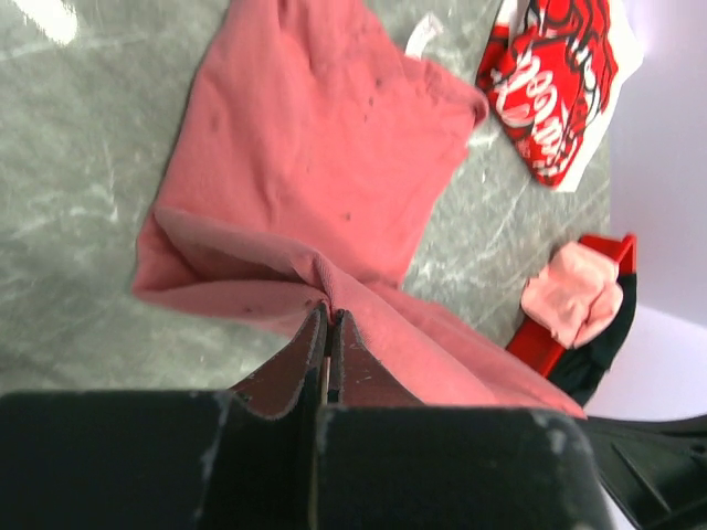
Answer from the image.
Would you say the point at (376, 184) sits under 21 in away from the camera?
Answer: yep
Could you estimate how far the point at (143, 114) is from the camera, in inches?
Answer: 9.6
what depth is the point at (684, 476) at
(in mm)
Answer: 274
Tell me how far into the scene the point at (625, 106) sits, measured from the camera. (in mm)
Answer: 628
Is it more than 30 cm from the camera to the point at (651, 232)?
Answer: yep
